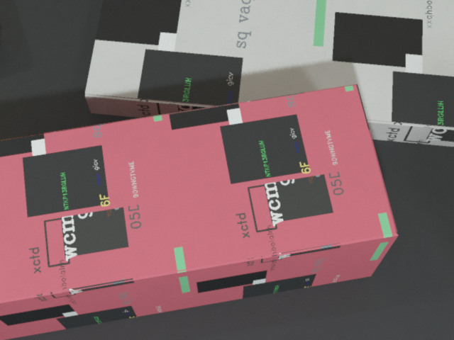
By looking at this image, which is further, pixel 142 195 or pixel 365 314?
pixel 365 314

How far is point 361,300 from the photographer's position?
389mm

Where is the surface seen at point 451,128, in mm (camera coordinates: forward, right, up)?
(402, 115, 21)

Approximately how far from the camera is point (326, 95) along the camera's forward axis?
0.354 m

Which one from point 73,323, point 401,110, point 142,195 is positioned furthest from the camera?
point 401,110

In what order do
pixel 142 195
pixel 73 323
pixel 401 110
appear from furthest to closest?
pixel 401 110, pixel 73 323, pixel 142 195

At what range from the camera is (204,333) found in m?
0.383

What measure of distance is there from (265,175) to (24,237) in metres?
0.106

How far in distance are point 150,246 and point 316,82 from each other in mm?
139

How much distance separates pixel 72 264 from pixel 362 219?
0.123 metres

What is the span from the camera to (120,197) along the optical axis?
33.5 centimetres

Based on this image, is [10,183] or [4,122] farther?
[4,122]

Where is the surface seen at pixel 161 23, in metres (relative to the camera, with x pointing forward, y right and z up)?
(0.425, -0.036, 0.080)

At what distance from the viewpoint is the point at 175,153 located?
0.343 meters

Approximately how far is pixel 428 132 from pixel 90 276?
193mm

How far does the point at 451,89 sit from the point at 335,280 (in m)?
0.118

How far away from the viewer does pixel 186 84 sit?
411 millimetres

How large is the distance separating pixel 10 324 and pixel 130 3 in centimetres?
18.4

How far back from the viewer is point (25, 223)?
13.02 inches

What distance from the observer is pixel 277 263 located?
33.7 cm

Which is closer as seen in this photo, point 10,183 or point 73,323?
point 10,183

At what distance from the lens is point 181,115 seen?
0.350 meters

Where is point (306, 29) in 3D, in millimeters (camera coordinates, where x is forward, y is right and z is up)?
(424, 43, 76)
